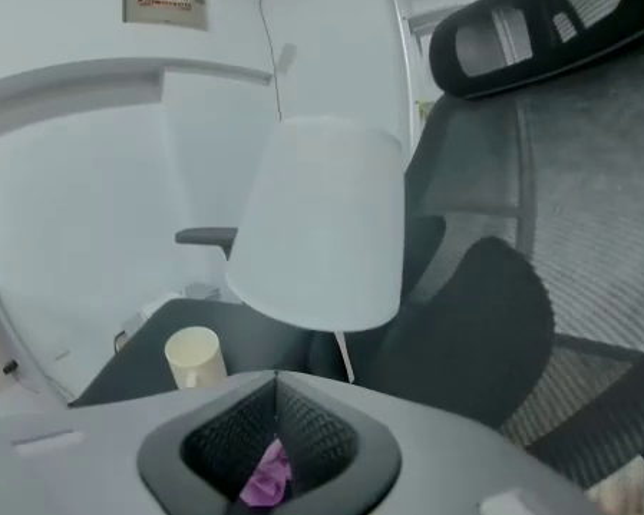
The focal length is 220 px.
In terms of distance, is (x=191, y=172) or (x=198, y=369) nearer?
(x=198, y=369)

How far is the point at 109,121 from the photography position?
1.816 feet

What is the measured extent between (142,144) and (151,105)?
7.95 inches

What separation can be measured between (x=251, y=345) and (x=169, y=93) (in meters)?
1.133

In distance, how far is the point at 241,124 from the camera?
104.2 cm

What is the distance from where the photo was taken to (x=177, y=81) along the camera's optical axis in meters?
0.710

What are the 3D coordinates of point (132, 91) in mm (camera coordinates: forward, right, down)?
(596, -794, -770)

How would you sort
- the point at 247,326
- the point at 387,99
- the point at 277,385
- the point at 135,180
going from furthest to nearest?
1. the point at 387,99
2. the point at 135,180
3. the point at 247,326
4. the point at 277,385

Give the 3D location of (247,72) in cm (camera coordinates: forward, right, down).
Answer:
(94.5, -36.3, -103.5)

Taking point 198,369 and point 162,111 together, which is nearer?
point 198,369

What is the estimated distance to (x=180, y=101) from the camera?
754mm

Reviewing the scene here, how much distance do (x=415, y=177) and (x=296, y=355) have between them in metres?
0.371

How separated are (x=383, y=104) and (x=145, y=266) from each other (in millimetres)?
1334

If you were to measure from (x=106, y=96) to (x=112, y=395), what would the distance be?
112.2cm

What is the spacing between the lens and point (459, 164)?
29.9 centimetres

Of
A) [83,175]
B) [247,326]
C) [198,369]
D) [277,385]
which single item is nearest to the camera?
[277,385]

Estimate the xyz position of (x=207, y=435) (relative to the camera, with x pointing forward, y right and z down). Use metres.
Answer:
(0.054, -0.036, 0.061)

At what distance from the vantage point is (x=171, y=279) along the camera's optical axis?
0.893 meters

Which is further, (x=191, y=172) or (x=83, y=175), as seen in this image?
(x=191, y=172)

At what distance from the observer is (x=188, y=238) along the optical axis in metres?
0.426

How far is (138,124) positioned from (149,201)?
0.366 m

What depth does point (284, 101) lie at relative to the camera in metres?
1.118

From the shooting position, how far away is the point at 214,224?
3.336 feet
